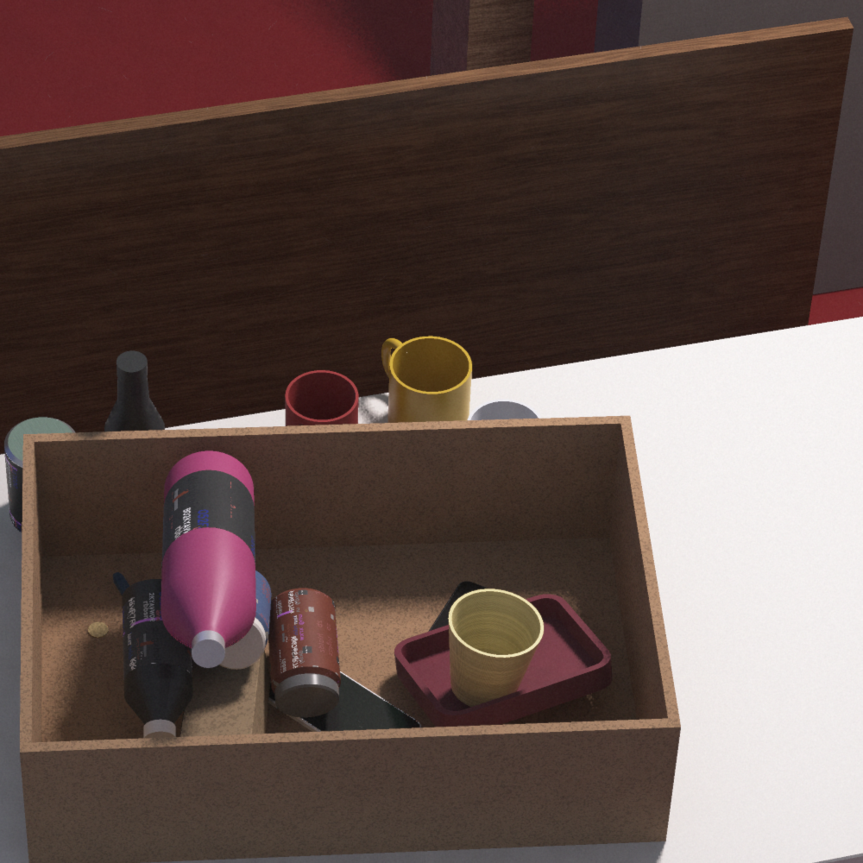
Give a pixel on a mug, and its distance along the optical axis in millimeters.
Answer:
(427,380), 3623 millimeters

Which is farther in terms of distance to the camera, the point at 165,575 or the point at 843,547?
the point at 843,547

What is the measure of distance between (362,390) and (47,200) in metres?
0.514

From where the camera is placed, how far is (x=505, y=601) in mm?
3283

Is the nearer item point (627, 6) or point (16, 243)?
point (16, 243)

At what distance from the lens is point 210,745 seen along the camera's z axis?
3084mm

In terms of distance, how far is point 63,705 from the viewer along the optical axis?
3.327 metres

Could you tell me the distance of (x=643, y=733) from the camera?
3.119 metres

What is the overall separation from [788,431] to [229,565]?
2.465ft

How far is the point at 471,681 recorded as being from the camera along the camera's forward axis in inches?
127.96

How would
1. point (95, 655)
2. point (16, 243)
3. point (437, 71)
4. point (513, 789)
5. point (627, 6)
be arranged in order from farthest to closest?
1. point (437, 71)
2. point (627, 6)
3. point (16, 243)
4. point (95, 655)
5. point (513, 789)

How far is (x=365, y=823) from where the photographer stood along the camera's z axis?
318.3 cm

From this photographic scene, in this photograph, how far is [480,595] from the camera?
10.753 ft

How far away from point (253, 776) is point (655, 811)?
38.4 centimetres

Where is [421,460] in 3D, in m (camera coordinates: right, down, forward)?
(-0.010, 0.029, 3.403)

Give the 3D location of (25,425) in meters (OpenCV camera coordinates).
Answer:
(-0.409, -0.006, 3.441)

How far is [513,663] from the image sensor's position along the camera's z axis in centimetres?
322.5

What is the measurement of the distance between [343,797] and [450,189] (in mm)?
926
